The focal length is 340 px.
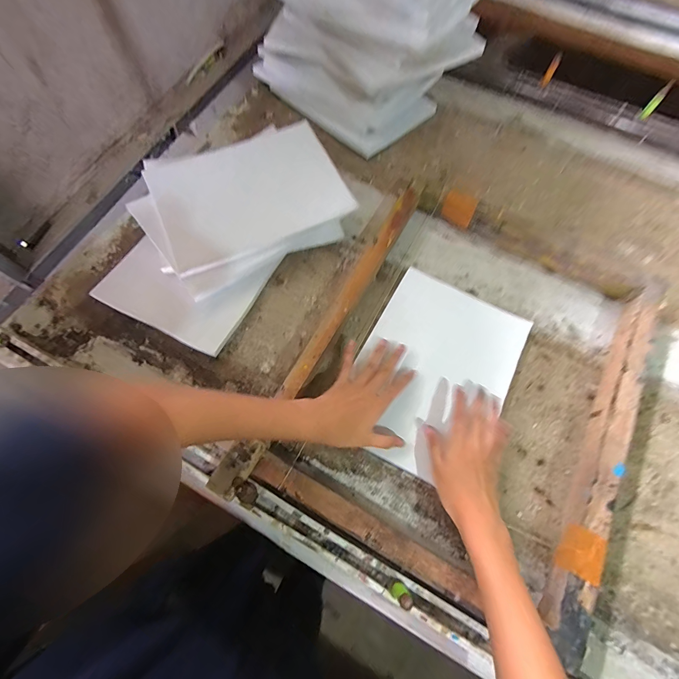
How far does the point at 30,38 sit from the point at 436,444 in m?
1.016

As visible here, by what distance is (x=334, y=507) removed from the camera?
0.370 meters

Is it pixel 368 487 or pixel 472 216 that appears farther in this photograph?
pixel 472 216

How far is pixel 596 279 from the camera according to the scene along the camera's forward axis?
0.507 m

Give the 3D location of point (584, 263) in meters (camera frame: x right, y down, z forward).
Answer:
(0.362, -0.111, 0.499)

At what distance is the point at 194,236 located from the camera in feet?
1.570

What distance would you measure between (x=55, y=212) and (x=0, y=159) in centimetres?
14.0

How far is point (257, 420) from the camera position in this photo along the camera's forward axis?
1.067 ft

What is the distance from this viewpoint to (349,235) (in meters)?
0.554

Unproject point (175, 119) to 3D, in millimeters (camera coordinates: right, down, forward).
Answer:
(-445, -597, 914)

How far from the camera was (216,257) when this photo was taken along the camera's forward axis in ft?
1.539

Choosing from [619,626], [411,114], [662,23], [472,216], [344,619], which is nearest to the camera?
[619,626]

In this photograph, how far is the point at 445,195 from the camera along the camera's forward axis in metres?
0.535

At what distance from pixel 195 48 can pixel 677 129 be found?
1.215m

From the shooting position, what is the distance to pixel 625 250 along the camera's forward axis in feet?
1.843

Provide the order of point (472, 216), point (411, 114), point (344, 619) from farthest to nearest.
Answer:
point (344, 619), point (411, 114), point (472, 216)

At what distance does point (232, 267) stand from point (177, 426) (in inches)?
9.99

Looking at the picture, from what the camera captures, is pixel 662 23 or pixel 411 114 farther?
pixel 662 23

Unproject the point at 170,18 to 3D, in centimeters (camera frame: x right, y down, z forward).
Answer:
(-45.8, -87.3, 91.8)

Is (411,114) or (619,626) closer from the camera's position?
(619,626)

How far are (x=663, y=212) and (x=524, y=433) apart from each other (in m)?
0.488

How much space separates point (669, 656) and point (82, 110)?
1.333 m

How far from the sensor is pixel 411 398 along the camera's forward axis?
1.494 feet
